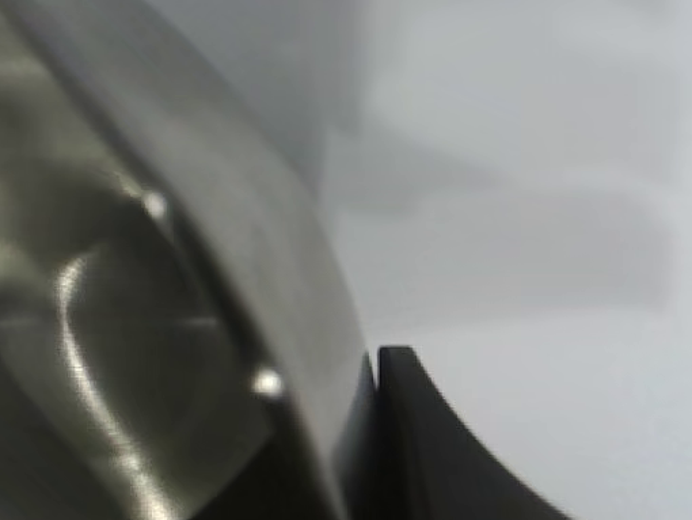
Find the depth of pixel <234, 30>. Measure in inches.

About 8.2 inches.

I want the one farther from the camera, pixel <637, 444> or pixel <266, 509>.

Pixel <637, 444> is deeper.

dist pixel <373, 227> to pixel <266, 509>, in inches?

I'd say 5.4 inches.

